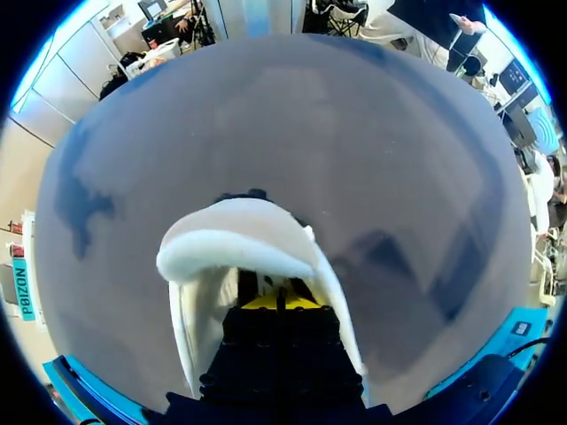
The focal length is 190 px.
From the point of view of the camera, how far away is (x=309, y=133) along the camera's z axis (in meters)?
0.179

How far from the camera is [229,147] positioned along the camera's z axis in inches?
7.00

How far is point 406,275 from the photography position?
5.95 inches

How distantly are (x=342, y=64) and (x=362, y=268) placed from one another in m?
0.286

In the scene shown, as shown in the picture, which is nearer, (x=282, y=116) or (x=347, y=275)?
(x=347, y=275)

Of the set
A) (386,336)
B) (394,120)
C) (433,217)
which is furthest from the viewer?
(394,120)

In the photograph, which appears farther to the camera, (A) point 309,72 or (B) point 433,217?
(A) point 309,72

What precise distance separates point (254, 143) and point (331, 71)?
16.8 cm

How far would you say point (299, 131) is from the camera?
7.08 inches

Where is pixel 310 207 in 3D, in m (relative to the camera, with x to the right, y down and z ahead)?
(0.025, -0.008, 0.165)

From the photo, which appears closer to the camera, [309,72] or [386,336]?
[386,336]

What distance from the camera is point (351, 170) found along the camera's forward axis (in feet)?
0.561

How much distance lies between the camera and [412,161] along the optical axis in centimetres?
17.3

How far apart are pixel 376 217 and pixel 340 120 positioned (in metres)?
0.112

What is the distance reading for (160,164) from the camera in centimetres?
17.7

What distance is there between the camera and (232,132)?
181mm

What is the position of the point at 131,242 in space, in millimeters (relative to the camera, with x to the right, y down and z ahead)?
(-172, 29, 162)

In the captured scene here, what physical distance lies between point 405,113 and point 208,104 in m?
0.261

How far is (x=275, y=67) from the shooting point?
202 millimetres

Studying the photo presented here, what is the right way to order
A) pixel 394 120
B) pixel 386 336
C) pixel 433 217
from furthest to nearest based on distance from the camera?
pixel 394 120 > pixel 433 217 > pixel 386 336

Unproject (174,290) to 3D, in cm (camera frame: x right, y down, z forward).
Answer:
(-5.1, 3.5, 7.4)

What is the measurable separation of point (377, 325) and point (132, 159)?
0.345 m

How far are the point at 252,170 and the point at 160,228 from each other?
0.367 ft
